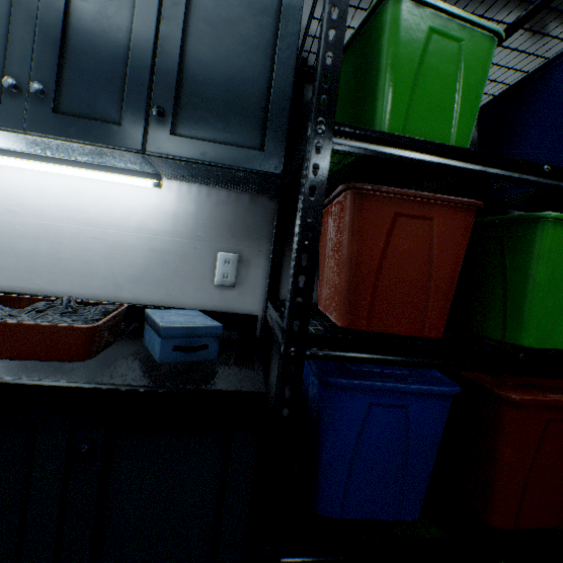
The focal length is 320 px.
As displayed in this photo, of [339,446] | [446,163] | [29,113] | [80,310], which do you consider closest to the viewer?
[446,163]

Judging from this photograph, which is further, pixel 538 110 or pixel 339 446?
pixel 538 110

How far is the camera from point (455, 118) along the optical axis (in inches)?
32.6

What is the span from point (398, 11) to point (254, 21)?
1.40 feet

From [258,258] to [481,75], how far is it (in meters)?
0.91

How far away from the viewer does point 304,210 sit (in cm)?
69

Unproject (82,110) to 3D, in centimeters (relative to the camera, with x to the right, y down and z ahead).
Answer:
(-55, -47, 90)

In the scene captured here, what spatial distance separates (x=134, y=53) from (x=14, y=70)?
0.31m

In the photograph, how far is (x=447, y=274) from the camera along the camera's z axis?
825 mm

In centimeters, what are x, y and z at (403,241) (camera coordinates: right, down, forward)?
(31, -10, 81)

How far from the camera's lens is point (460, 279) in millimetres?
1066

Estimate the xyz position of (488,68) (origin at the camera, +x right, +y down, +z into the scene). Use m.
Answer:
(0.56, -0.58, 0.83)

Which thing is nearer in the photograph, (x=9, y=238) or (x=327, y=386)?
(x=327, y=386)

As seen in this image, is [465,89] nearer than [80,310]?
Yes

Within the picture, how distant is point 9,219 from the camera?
1.18 m

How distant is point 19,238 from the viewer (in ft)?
3.91

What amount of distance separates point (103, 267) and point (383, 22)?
1179 millimetres

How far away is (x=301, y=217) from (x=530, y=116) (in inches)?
34.3

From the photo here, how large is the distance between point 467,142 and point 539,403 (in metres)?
0.70

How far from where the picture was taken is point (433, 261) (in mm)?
818

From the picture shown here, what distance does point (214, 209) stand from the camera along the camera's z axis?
49.6 inches

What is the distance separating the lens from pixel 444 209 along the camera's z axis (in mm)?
798

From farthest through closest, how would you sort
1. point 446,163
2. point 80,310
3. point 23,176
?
point 23,176 → point 80,310 → point 446,163
